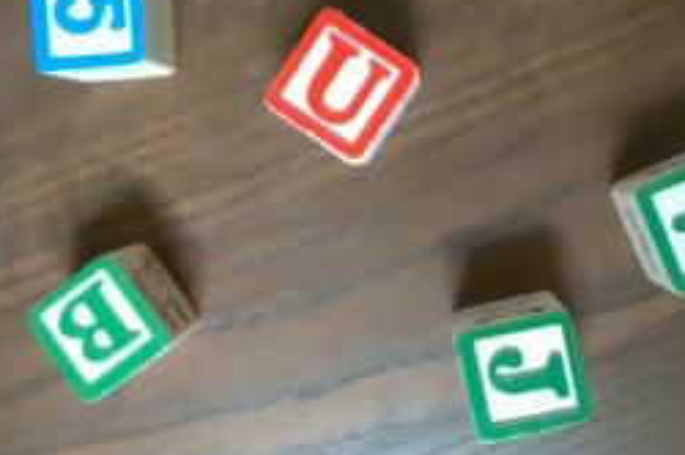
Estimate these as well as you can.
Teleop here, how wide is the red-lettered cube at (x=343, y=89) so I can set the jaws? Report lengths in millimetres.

Something like 31 millimetres.

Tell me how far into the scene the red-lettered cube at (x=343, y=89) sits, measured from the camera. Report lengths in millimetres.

Around 229 millimetres.

